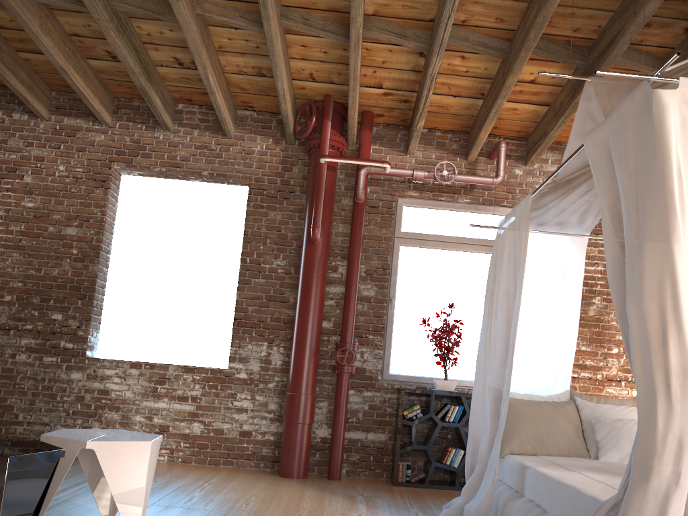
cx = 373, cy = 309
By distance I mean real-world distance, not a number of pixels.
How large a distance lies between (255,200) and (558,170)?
128 inches

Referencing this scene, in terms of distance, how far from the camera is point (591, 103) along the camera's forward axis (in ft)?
11.1

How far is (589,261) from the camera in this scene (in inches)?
226

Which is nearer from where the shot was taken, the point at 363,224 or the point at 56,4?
the point at 56,4

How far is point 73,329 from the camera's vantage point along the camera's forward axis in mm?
5424

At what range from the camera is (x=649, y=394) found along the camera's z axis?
2.14 metres

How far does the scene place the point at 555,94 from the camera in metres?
5.02

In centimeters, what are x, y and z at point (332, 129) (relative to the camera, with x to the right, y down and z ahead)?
(-38, -165, 544)

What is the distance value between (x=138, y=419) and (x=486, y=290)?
131 inches

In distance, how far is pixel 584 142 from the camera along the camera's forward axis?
110 inches

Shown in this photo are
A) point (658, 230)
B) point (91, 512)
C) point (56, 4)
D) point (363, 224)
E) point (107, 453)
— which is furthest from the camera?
point (363, 224)

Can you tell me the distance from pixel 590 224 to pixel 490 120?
4.28 ft

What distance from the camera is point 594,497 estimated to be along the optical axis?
2.50 m

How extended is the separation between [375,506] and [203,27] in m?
3.71

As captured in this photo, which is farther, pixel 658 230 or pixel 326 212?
pixel 326 212

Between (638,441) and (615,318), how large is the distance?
12.6 feet

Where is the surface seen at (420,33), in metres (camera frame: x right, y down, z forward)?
(0.33, -2.02, 4.33)

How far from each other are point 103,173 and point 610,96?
179 inches

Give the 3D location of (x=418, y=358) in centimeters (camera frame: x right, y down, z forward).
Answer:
(43, 47, 564)

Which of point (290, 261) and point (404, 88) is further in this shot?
point (290, 261)

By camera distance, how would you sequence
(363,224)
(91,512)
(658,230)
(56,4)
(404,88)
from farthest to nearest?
(363,224)
(404,88)
(56,4)
(91,512)
(658,230)

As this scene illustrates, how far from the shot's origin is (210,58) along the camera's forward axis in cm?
464

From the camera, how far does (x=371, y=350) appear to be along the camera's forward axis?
5.54 m
